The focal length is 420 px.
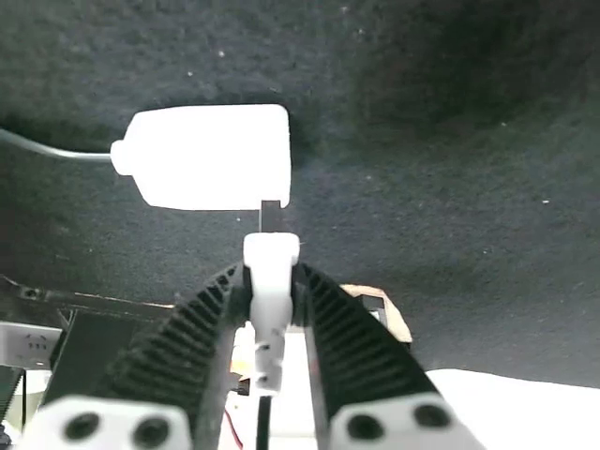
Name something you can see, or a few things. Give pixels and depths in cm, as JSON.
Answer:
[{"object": "mat", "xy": [450, 141], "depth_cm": 14.0}, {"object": "two-prong plug", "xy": [271, 258], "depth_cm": 12.1}, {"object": "outlet socket", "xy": [211, 157], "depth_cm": 12.6}]

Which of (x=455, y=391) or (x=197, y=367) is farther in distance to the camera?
(x=455, y=391)

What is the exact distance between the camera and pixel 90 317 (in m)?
0.238

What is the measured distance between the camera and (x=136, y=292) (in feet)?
0.741

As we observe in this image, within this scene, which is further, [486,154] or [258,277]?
[486,154]

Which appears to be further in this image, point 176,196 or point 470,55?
point 176,196

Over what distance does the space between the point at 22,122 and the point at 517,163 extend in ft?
0.544

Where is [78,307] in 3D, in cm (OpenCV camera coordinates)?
(-11.9, 4.8, 23.4)

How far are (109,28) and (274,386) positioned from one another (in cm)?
11.1

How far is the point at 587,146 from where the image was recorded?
0.460 feet

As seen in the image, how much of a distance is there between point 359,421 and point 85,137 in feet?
0.406

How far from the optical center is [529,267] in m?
0.197

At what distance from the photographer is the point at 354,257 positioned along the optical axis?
0.638ft

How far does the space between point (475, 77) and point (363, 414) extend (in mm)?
96

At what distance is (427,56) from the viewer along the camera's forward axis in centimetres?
11.7

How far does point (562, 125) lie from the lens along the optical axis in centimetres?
13.4

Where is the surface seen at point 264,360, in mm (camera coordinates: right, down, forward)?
(-9, 43, 128)

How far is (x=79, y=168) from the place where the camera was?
15.5cm
